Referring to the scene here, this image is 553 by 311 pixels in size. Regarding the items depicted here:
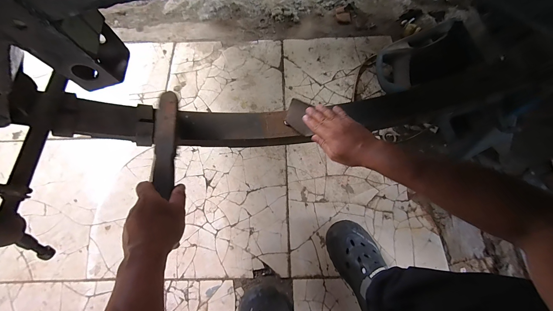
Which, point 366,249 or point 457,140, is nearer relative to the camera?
point 366,249

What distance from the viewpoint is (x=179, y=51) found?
2.937 feet

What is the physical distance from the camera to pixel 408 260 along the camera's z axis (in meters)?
0.620

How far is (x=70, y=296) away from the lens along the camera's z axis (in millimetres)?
618

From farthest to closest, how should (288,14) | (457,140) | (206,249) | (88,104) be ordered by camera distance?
(288,14) → (457,140) → (206,249) → (88,104)

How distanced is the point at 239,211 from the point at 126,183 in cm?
34.4

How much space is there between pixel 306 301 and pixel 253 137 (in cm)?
41.3

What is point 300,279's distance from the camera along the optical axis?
0.618 meters

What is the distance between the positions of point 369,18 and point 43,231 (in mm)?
1221

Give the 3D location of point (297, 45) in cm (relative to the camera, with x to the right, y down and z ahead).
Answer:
(7.4, -39.3, 89.8)

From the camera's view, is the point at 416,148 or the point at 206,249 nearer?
the point at 206,249

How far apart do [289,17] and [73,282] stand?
105.0 cm

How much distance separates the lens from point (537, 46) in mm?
374

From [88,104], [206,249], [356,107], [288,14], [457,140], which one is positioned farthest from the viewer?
[288,14]

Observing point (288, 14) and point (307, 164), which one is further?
point (288, 14)

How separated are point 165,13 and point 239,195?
0.771 metres

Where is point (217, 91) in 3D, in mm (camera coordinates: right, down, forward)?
(-199, -215, 837)

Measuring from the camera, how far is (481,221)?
302 mm

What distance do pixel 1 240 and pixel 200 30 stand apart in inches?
33.35

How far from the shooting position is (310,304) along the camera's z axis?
0.594m

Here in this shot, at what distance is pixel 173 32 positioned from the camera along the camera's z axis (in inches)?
36.36

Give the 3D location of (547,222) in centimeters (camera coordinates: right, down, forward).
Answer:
(25.8, 6.4, 23.8)

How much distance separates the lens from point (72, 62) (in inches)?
10.74
